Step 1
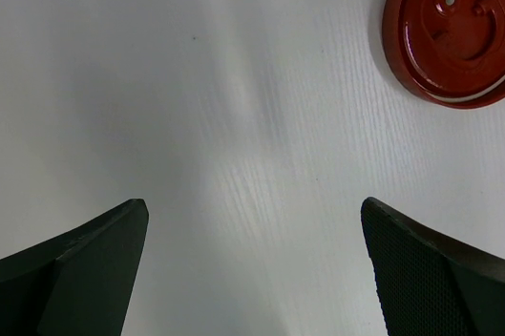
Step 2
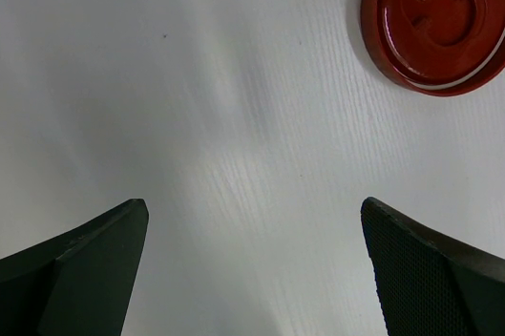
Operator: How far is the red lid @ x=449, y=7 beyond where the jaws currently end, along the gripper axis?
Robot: around 15.9cm
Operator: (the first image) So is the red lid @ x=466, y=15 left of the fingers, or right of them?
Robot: right
